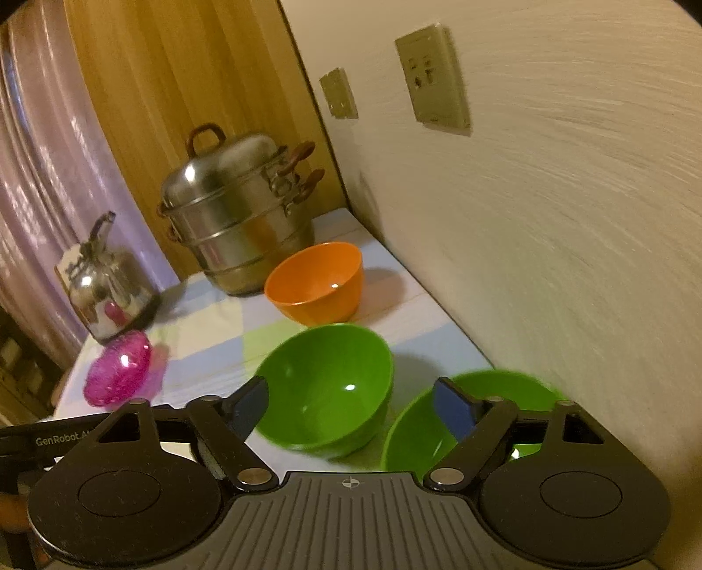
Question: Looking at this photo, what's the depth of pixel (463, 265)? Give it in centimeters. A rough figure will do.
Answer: roughly 34 cm

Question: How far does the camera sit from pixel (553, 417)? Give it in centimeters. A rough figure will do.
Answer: roughly 7 cm

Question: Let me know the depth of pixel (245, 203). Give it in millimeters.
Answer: roughly 520 mm

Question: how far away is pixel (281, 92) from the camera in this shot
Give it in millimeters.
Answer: roughly 648 mm

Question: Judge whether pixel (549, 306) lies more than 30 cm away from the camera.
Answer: nope

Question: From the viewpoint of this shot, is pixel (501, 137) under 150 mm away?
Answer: nope

